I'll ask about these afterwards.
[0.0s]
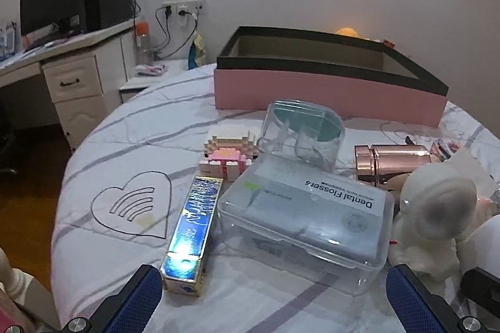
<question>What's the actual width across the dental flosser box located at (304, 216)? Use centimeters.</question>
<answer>About 5.9 centimetres.</answer>
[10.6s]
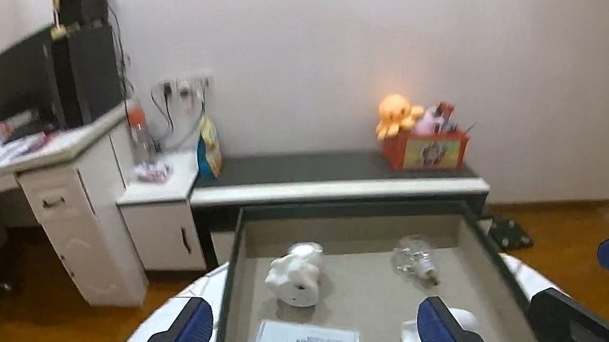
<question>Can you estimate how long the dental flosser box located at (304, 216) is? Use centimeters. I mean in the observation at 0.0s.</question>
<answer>About 8.7 centimetres.</answer>
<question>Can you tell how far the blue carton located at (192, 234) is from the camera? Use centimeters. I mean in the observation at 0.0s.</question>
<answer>About 13.8 centimetres.</answer>
